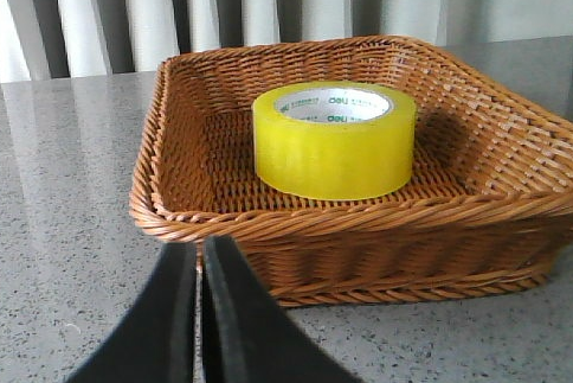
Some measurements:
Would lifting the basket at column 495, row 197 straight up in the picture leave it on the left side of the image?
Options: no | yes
no
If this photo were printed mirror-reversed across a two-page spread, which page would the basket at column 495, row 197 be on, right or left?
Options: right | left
left
